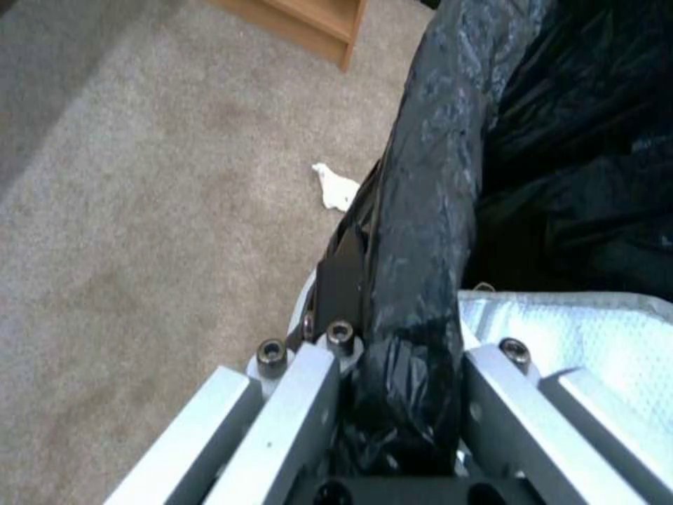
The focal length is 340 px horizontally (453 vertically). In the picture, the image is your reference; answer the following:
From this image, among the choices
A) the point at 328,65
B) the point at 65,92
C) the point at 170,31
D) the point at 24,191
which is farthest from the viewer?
the point at 328,65

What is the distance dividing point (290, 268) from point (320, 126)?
27.5 cm

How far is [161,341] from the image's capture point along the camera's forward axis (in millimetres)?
484

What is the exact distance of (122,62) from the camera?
0.648m

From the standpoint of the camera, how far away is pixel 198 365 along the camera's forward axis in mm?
487

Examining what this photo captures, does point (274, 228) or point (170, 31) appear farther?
point (170, 31)

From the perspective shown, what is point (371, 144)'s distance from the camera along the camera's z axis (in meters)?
0.770

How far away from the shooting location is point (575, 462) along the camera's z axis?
0.062 meters

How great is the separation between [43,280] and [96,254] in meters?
0.066

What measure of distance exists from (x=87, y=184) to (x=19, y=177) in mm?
87

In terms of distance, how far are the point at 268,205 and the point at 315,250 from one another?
10.7 centimetres

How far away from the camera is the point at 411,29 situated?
100.4 cm

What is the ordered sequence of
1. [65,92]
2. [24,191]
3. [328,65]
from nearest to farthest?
1. [24,191]
2. [65,92]
3. [328,65]

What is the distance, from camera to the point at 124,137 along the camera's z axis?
58.9 cm

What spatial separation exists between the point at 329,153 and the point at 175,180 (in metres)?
0.300

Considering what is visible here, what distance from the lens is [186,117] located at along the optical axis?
2.119 ft

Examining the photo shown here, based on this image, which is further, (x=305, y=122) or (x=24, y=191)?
(x=305, y=122)

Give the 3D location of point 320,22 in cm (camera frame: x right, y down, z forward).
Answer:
(-3.7, -38.8, 77.3)

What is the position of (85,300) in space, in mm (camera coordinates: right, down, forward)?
(-350, 52, 474)

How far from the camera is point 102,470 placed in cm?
40.9

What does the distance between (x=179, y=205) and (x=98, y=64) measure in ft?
0.907

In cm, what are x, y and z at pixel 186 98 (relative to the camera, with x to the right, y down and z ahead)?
(-29.1, -22.2, 66.1)
